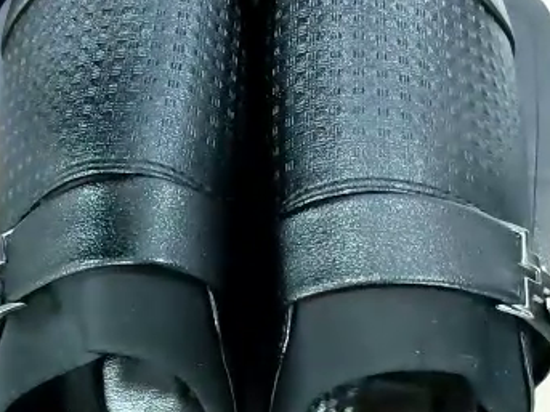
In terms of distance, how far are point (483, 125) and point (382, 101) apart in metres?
0.026

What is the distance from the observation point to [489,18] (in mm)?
151

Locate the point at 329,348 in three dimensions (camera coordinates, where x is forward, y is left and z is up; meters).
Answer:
(0.112, -0.011, -0.028)

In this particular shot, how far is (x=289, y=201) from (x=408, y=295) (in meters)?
0.036

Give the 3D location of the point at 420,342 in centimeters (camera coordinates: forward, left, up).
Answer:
(10.9, -2.9, -2.6)

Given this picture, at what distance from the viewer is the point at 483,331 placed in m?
0.113

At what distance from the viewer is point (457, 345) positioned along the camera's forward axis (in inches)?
4.35

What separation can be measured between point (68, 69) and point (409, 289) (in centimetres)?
9.5

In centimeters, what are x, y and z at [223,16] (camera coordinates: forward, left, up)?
(15.4, 1.3, 5.2)

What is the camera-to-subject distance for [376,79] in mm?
137

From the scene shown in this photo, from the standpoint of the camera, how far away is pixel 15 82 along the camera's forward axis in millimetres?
140

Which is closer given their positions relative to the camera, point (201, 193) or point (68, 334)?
point (68, 334)

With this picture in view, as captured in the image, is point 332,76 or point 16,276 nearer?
point 16,276

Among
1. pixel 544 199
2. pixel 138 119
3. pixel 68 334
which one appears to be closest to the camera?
pixel 68 334

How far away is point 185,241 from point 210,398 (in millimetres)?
34

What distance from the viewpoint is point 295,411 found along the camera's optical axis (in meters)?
0.113

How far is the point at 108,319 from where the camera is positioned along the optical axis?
11.0 centimetres

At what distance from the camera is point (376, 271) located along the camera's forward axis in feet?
0.378

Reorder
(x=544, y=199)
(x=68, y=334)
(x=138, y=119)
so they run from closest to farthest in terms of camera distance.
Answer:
(x=68, y=334), (x=138, y=119), (x=544, y=199)

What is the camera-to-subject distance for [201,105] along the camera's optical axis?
0.140 meters

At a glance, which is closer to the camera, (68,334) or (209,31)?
(68,334)

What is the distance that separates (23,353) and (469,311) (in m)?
0.093

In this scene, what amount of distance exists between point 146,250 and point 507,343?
79 millimetres
